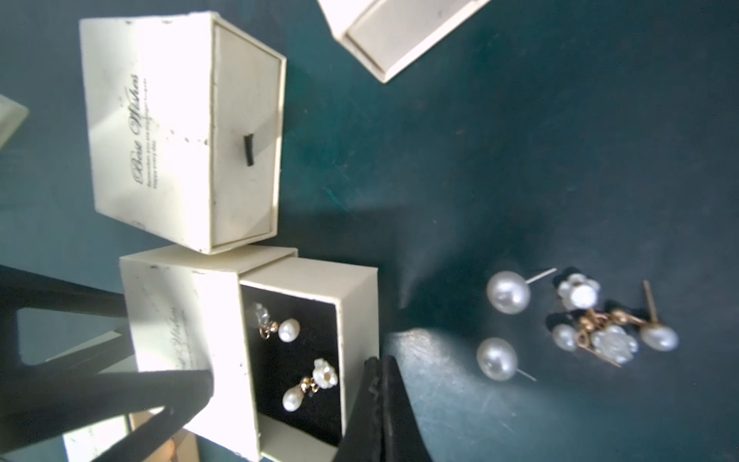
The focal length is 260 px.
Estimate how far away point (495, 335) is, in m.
0.102
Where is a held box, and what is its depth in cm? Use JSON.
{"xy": [159, 120], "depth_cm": 10.3}
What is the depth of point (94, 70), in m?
0.113
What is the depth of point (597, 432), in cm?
9.4
